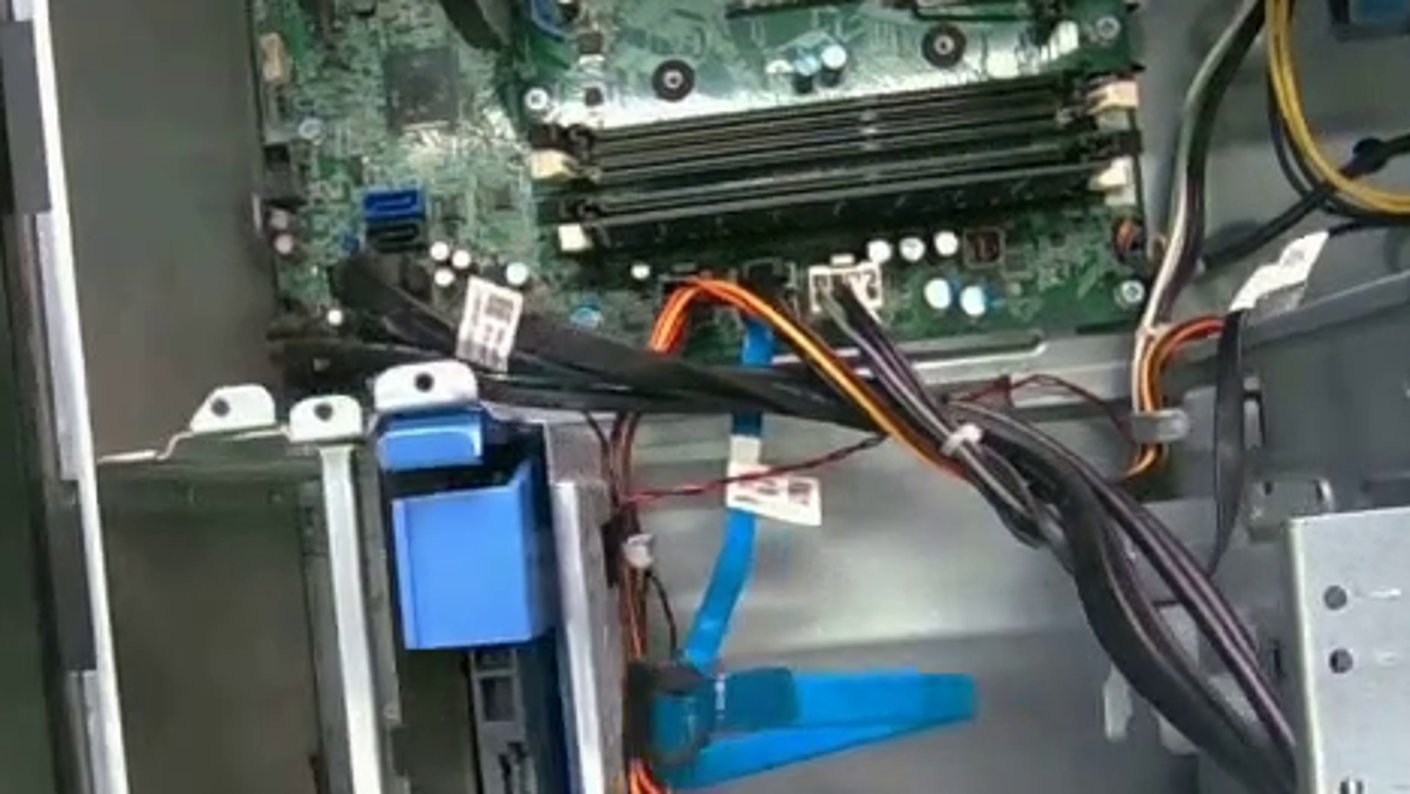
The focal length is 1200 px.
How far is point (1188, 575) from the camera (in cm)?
24.8
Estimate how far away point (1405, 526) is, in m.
0.183
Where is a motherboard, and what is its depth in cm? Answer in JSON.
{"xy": [605, 37], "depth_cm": 33.7}
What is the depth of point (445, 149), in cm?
34.2
